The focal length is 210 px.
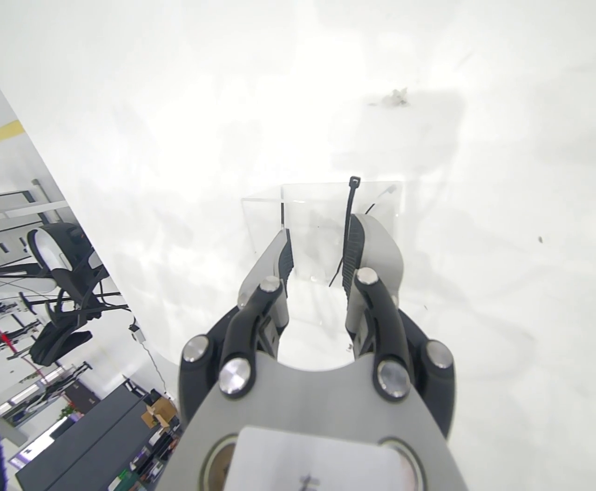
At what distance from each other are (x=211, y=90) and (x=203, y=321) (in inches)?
11.78

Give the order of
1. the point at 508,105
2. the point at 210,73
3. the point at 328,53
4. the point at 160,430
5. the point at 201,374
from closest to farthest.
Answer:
the point at 201,374
the point at 508,105
the point at 328,53
the point at 210,73
the point at 160,430

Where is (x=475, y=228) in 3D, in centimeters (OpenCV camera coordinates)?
(9.3, -0.1, 12.1)

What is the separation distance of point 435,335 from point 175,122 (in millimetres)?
279

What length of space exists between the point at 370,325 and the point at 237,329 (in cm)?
4.5

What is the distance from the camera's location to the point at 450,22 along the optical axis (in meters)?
0.094

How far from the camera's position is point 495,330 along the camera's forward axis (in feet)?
0.456

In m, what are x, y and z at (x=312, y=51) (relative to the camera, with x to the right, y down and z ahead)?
(-0.002, -0.103, 0.120)

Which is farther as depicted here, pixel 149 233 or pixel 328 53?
pixel 149 233

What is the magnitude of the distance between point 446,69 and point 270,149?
0.370 ft

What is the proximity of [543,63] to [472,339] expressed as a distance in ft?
0.529

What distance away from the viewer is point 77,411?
3.651 metres

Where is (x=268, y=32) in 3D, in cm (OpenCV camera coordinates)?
(-2.9, -11.9, 12.5)

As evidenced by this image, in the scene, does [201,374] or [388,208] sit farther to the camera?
[388,208]

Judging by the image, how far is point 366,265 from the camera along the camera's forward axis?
90 millimetres

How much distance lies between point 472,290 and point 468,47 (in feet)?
0.438

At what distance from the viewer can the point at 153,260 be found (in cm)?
29.9

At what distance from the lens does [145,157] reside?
219mm

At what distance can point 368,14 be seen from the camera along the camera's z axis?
0.104 m

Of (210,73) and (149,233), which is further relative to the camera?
(149,233)

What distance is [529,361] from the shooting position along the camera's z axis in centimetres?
13.8

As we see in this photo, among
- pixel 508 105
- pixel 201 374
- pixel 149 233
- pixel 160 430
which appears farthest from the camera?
pixel 160 430

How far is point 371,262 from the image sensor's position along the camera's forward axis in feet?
0.295
